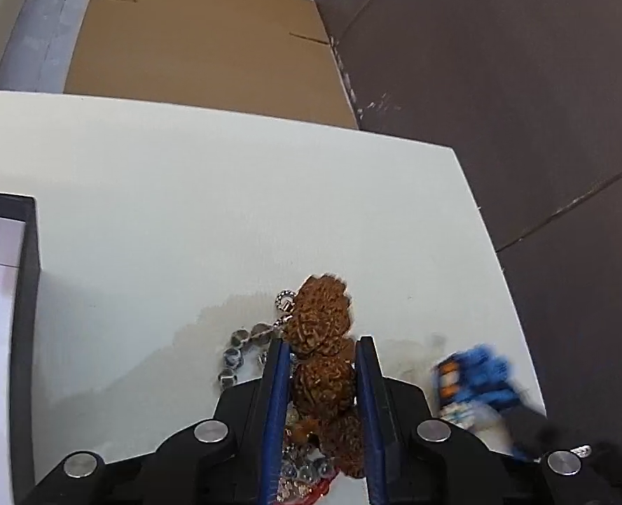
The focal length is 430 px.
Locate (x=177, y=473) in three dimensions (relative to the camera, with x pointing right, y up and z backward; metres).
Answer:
(-0.024, -0.040, -0.068)

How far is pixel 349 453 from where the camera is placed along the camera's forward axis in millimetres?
123

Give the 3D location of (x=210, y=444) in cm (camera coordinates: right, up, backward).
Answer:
(-2.0, -3.8, -7.7)

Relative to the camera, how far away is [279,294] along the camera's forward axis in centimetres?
21.9

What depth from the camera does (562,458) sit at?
66 mm

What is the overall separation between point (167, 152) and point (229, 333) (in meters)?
0.10

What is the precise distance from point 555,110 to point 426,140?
305 millimetres

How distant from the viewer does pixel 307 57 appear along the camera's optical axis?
3.547 feet

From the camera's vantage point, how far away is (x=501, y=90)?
0.70m

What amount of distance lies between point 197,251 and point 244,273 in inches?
1.04

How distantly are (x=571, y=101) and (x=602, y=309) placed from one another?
33.6 centimetres

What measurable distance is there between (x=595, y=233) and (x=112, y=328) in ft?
2.12

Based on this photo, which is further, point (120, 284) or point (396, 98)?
point (396, 98)

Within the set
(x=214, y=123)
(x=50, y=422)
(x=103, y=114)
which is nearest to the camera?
(x=50, y=422)

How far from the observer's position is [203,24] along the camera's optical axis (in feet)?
3.12

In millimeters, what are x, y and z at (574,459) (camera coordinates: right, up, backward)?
(51, -41, -65)

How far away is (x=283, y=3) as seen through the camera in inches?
45.72

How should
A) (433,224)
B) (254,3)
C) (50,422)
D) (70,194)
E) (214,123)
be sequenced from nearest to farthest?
(50,422)
(70,194)
(214,123)
(433,224)
(254,3)

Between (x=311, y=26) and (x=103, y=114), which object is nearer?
(x=103, y=114)

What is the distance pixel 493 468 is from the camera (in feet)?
0.22

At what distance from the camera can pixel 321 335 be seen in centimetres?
13.5

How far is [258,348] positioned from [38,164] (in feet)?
0.47

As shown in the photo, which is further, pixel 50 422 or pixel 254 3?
pixel 254 3
